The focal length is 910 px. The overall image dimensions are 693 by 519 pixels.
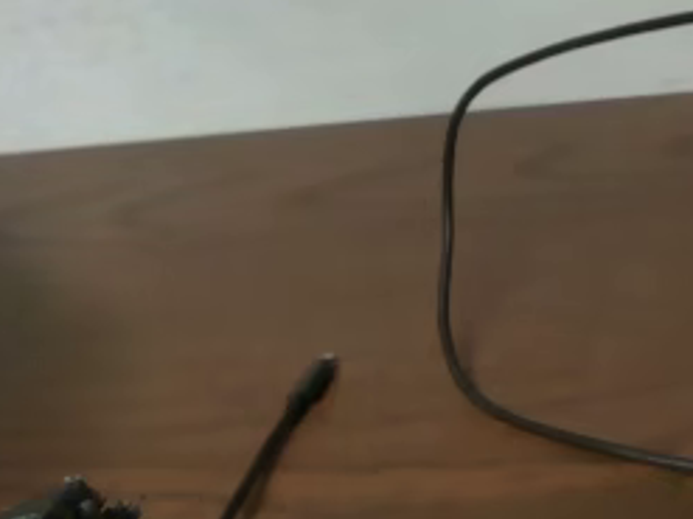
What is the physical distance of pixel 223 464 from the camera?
0.374 meters

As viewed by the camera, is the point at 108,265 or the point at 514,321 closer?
the point at 514,321

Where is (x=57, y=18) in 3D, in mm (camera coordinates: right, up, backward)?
(-178, 154, -626)

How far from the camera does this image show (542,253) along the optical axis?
0.450m

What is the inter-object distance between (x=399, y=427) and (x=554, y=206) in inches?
6.97

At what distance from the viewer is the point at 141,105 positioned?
651 mm

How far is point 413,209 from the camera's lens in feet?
1.685

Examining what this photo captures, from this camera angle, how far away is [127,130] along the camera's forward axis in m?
0.662

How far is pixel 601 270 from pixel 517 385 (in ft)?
0.289

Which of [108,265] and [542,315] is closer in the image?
[542,315]

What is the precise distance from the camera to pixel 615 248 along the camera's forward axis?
0.438 metres

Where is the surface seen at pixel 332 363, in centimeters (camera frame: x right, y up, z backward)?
(-0.4, -4.5, -40.6)

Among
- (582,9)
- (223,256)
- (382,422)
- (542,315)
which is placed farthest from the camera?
(582,9)

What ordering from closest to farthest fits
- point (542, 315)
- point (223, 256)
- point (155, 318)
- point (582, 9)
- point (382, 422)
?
point (382, 422) < point (542, 315) < point (155, 318) < point (223, 256) < point (582, 9)

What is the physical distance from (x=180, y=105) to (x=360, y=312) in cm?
26.8

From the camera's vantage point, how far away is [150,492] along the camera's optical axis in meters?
0.370

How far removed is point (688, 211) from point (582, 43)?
0.552ft

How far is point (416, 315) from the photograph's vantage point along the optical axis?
0.429 m

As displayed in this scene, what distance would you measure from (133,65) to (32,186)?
100 millimetres

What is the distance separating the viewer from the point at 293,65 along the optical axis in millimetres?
617

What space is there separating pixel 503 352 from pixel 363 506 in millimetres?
96

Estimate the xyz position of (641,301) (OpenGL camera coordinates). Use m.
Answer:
(0.133, -0.019, -0.398)

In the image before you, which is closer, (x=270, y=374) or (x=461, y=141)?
(x=270, y=374)
